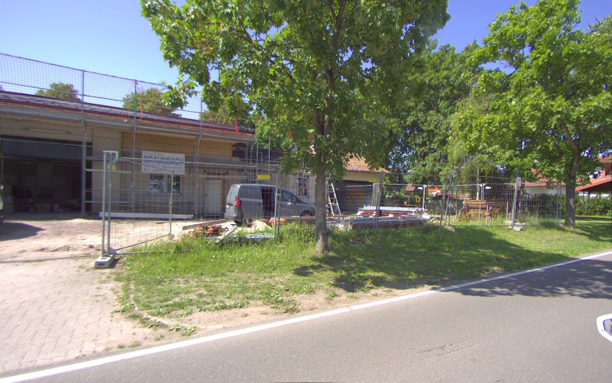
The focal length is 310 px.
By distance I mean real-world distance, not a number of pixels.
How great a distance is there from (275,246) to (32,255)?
4.70 meters

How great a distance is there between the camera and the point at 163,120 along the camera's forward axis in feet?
53.1

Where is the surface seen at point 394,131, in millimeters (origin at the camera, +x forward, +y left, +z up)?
(30856, -8488, 5901)

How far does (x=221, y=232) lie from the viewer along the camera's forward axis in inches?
276

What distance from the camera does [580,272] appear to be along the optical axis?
671cm

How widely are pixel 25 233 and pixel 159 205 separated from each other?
905 cm

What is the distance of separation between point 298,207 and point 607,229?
1542 cm

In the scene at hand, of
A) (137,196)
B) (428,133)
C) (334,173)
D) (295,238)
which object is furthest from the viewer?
(428,133)

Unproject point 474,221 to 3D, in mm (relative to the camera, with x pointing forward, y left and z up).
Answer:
(12429, -6569, -1037)

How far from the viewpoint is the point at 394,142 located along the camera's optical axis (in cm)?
3371

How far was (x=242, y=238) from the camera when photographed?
732 centimetres

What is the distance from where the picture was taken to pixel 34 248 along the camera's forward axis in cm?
716

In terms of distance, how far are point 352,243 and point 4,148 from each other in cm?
1674

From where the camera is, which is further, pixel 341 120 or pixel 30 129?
pixel 30 129

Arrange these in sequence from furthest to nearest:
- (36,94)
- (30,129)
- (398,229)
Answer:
(30,129)
(36,94)
(398,229)

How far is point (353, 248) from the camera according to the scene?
764 cm

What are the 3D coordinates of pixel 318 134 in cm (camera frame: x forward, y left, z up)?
(703, -24, 127)

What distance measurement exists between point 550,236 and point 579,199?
3160 centimetres

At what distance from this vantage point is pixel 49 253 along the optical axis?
6315 mm

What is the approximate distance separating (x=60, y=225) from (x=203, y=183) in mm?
9439

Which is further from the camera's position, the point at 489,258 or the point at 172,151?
the point at 172,151

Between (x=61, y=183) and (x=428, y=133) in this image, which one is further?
(x=428, y=133)

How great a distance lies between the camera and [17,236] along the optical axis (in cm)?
874
